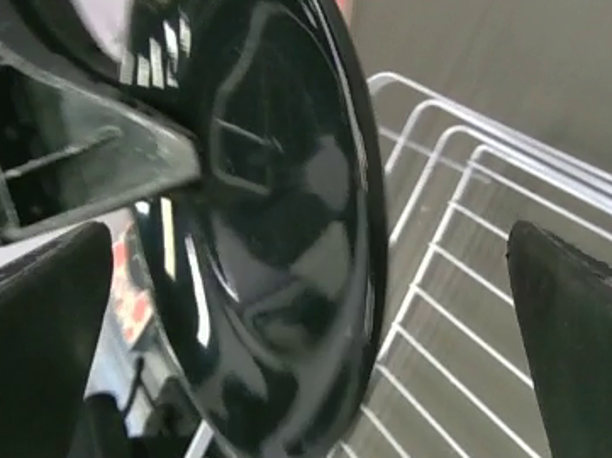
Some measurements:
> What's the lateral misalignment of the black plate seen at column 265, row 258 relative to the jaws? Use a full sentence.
Seen from the wrist camera, the black plate seen at column 265, row 258 is offset from the fingertips by 1.4 cm to the left.
